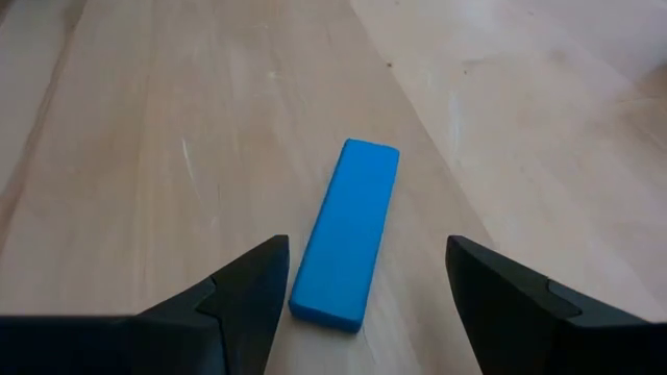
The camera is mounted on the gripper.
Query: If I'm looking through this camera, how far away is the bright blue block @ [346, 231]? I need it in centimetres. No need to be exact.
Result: 12 centimetres
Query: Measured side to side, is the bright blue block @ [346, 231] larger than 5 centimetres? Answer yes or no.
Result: no
